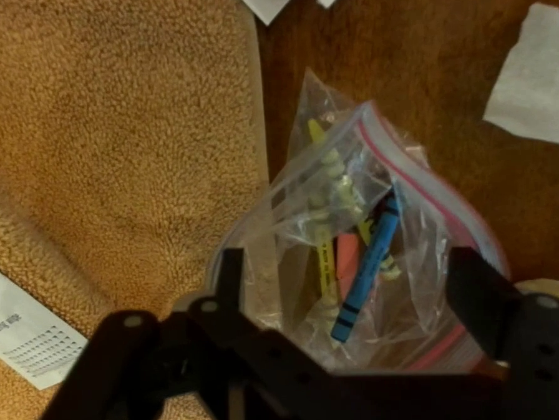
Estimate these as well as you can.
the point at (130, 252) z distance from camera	22 cm
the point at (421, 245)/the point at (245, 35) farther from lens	the point at (421, 245)
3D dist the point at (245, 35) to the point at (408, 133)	8 cm
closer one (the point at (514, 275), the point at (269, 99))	the point at (269, 99)
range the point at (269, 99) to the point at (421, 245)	10 cm
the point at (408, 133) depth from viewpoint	21 cm
